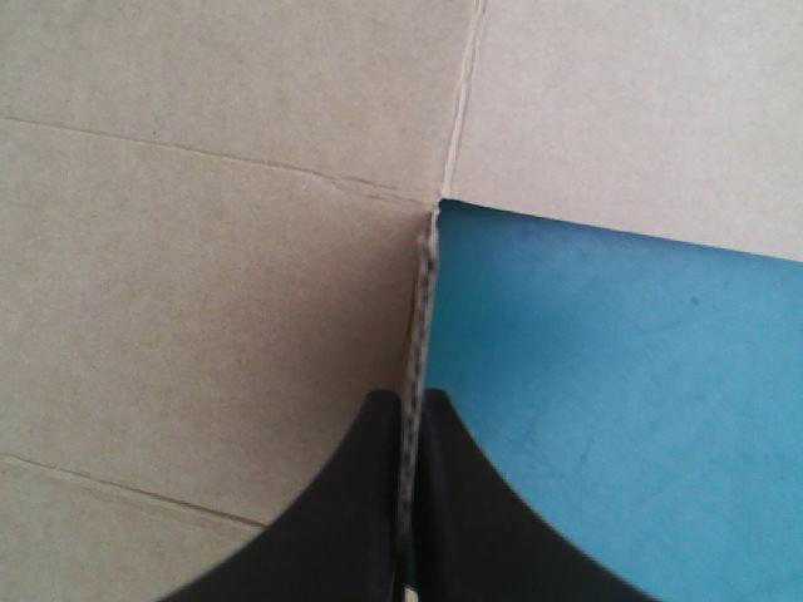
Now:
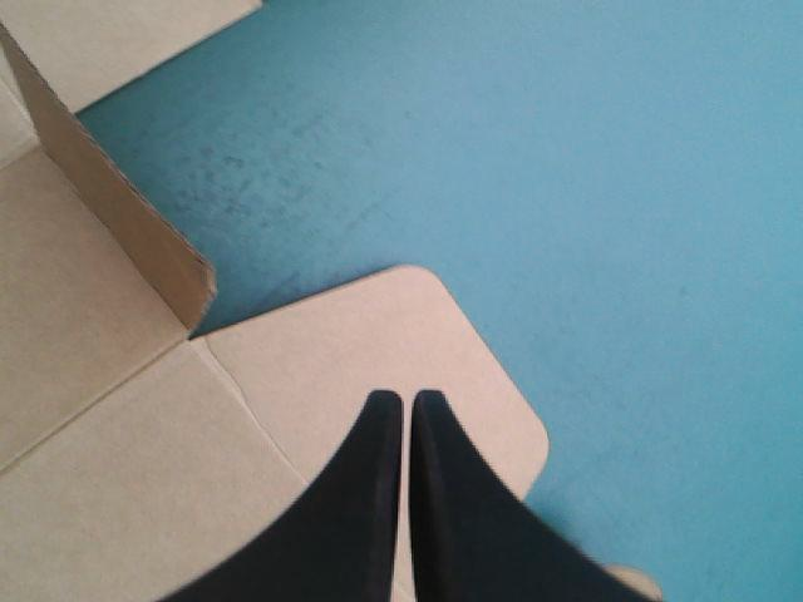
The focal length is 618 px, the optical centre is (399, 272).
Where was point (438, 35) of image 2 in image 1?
out of view
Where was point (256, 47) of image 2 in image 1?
out of view
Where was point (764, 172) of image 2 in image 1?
out of view
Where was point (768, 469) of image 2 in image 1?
out of view
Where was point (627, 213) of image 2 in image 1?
out of view
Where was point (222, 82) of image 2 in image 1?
out of view
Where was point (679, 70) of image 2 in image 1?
out of view
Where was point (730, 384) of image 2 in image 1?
out of view
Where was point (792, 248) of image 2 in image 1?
out of view
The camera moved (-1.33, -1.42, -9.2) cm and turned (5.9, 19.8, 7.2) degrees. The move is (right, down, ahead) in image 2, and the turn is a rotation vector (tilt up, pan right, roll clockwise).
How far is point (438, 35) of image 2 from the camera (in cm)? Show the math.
Match in image 1: out of view, so can't triangulate
Depth by eye: about 28.4 cm
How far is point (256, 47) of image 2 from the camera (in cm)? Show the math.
Match in image 1: out of view, so can't triangulate
Depth by eye: about 26.2 cm
